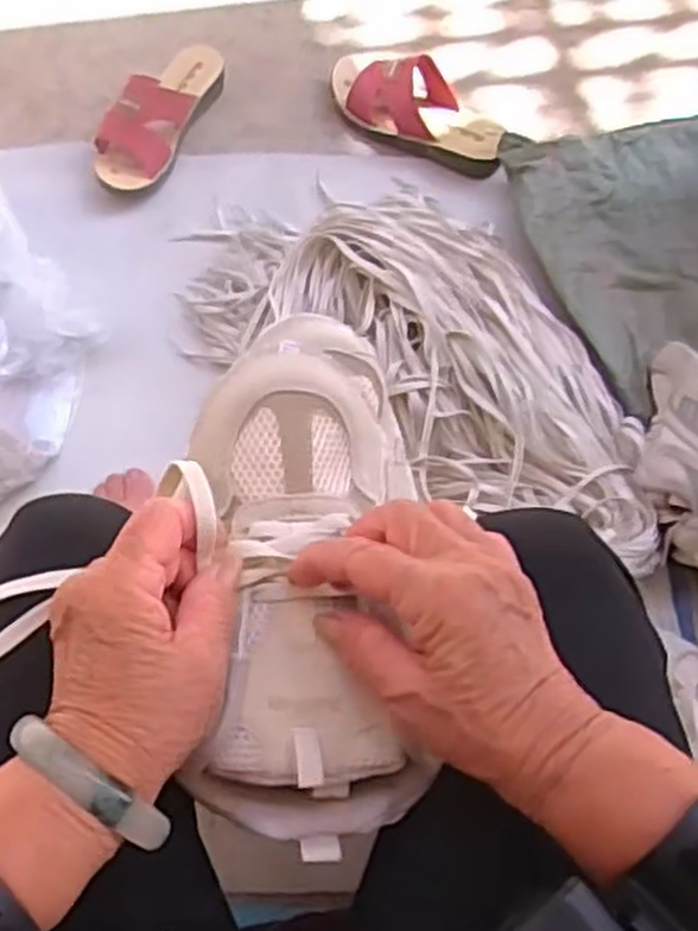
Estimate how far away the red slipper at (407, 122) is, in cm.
104.2
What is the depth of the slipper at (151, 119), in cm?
103.9
